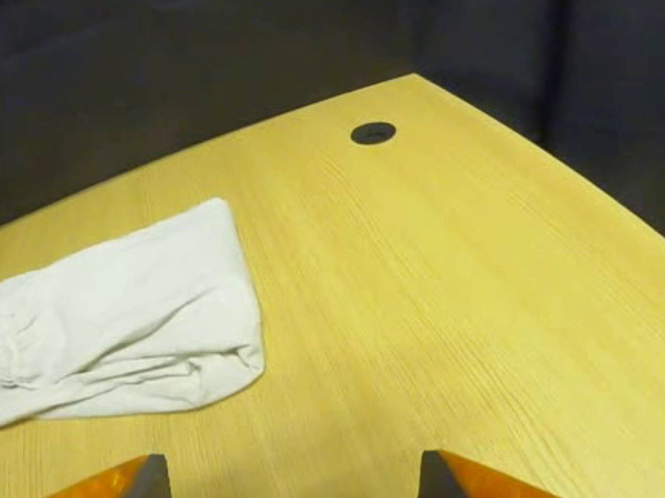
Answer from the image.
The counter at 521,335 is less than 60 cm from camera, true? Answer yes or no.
Yes
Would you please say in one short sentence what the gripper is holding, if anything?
The gripper isn't holding anything.
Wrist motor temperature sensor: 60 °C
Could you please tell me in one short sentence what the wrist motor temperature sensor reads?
The wrist motor temperature sensor reads 60 °C.
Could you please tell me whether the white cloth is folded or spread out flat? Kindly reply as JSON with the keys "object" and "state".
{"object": "white cloth", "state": "folded"}
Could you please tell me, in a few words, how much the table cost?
Sorry, the photo can't show that.
